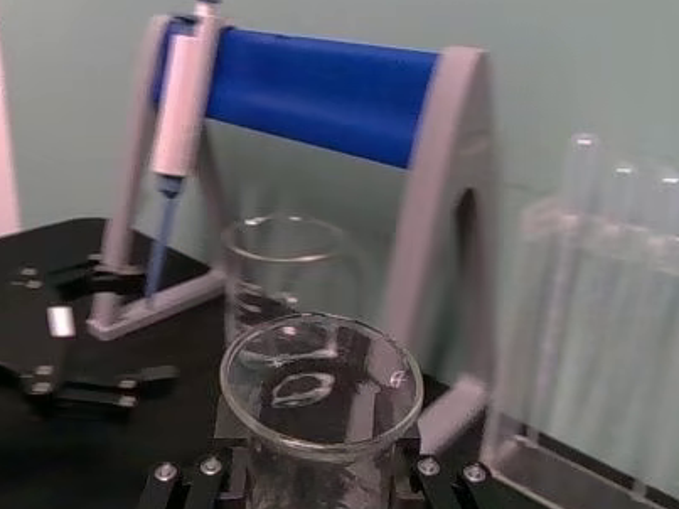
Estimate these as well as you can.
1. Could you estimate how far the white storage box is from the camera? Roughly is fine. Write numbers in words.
Not found
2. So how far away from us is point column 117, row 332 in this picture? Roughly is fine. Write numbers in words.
Fifty-seven centimetres
